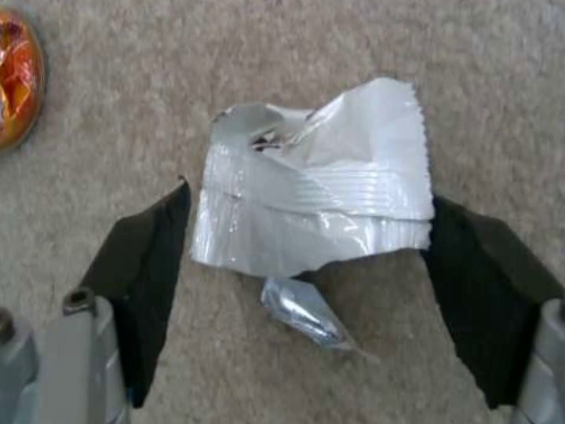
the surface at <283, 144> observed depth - 0.138 metres
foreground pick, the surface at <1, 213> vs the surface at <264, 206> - the surface at <264, 206>
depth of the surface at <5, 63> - 0.154 metres
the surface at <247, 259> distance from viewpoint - 0.137 metres
